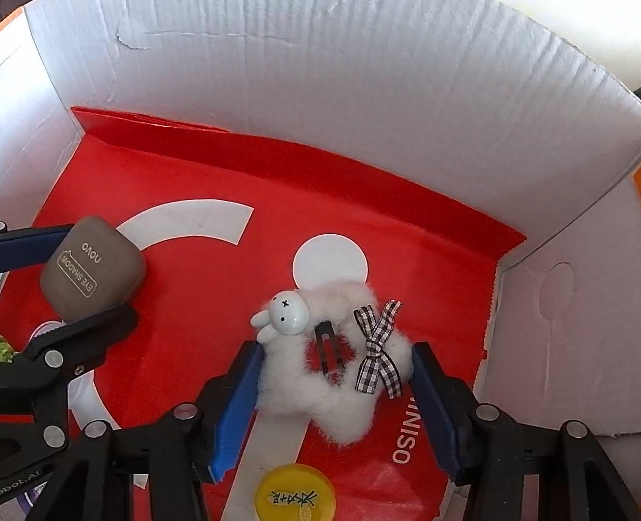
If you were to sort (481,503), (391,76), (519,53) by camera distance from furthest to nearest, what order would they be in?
1. (391,76)
2. (519,53)
3. (481,503)

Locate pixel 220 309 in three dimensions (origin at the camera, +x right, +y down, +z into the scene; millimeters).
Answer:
(-43, 21, 132)

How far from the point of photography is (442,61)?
0.265 feet

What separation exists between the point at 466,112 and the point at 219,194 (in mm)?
117

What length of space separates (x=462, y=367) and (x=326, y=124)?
12.1 cm

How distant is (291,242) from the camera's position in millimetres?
144

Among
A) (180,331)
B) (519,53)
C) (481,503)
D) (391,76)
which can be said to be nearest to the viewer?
(481,503)

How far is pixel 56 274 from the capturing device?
0.106 m

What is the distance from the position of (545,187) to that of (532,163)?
1.4 cm

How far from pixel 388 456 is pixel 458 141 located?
5.16 inches

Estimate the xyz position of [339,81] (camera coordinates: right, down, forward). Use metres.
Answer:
(0.006, -0.064, 0.101)

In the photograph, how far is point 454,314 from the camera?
0.458 ft

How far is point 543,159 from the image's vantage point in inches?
3.73

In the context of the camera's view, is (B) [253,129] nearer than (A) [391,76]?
No

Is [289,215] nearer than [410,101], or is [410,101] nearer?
[410,101]

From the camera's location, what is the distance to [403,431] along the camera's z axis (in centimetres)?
12.0

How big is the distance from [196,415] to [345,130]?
0.112m

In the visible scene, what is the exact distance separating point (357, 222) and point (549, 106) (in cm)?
10.0

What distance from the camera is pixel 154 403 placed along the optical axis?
0.115 metres

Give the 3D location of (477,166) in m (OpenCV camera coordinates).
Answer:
(0.061, -0.038, 0.112)

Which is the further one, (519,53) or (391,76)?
(391,76)

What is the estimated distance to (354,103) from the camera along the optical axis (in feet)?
0.354

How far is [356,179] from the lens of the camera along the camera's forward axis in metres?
0.141
